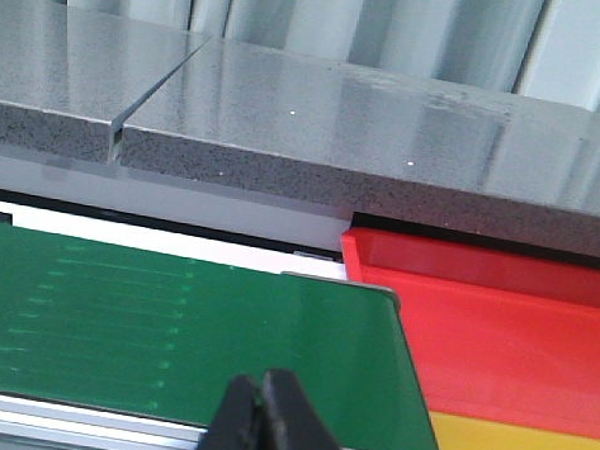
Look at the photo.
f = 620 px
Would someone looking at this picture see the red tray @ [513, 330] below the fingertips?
No.
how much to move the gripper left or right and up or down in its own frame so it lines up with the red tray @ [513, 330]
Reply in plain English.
The in-plane displacement from the gripper axis to the red tray @ [513, 330] amounts to 20.8 centimetres to the right and 16.7 centimetres down.
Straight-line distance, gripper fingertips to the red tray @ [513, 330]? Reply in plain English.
The straight-line distance between the gripper tips and the red tray @ [513, 330] is 44.3 centimetres.
